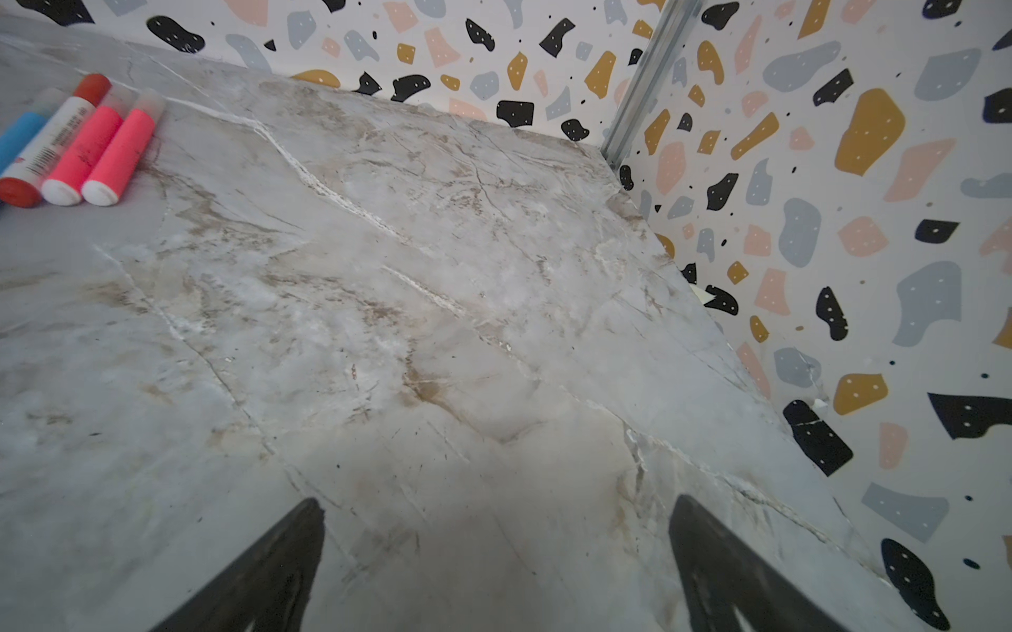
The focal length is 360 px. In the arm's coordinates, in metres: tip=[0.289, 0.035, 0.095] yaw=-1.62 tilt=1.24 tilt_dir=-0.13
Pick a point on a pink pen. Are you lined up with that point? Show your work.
Pink pen: at (103, 187)
Where the gripper would land if lowered straight down: (447, 578)
Offset right in the image ≈ -0.232 m
Offset up in the image ≈ 0.177 m
Image right, in the arm's axes = (cos(yaw), sin(yaw)) = (cos(-1.62), sin(-1.62)) = (-0.049, -0.999)
Image up, in the arm's axes = (-sin(yaw), cos(yaw)) = (0.999, -0.049)
Move = offset right * image right + offset up * image up = -0.232 * (-0.049, -0.999) + 0.177 * (0.999, -0.049) = (0.188, 0.223) m
Target = tip + move = (0.289, 0.035) + (0.188, 0.223) = (0.477, 0.258) m
Length of the move = sqrt(0.188^2 + 0.223^2) = 0.292 m
Lined up (within 0.02 m)? 0.292 >= 0.02, so no
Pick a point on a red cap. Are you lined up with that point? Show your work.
Red cap: at (93, 86)
Where the gripper would land if lowered straight down: (447, 578)
Offset right in the image ≈ -0.301 m
Offset up in the image ≈ 0.278 m
Image right, in the arm's axes = (cos(yaw), sin(yaw)) = (cos(-1.62), sin(-1.62)) = (-0.049, -0.999)
Image up, in the arm's axes = (-sin(yaw), cos(yaw)) = (0.999, -0.049)
Move = offset right * image right + offset up * image up = -0.301 * (-0.049, -0.999) + 0.278 * (0.999, -0.049) = (0.292, 0.287) m
Target = tip + move = (0.289, 0.035) + (0.292, 0.287) = (0.581, 0.322) m
Length of the move = sqrt(0.292^2 + 0.287^2) = 0.409 m
Lined up (within 0.02 m)? 0.409 >= 0.02, so no
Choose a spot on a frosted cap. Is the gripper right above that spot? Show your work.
Frosted cap: at (149, 104)
Where the gripper would land if lowered straight down: (447, 578)
Offset right in the image ≈ -0.267 m
Offset up in the image ≈ 0.281 m
Image right, in the arm's axes = (cos(yaw), sin(yaw)) = (cos(-1.62), sin(-1.62)) = (-0.049, -0.999)
Image up, in the arm's axes = (-sin(yaw), cos(yaw)) = (0.999, -0.049)
Move = offset right * image right + offset up * image up = -0.267 * (-0.049, -0.999) + 0.281 * (0.999, -0.049) = (0.294, 0.253) m
Target = tip + move = (0.289, 0.035) + (0.294, 0.253) = (0.583, 0.288) m
Length of the move = sqrt(0.294^2 + 0.253^2) = 0.388 m
Lined up (within 0.02 m)? 0.388 >= 0.02, so no
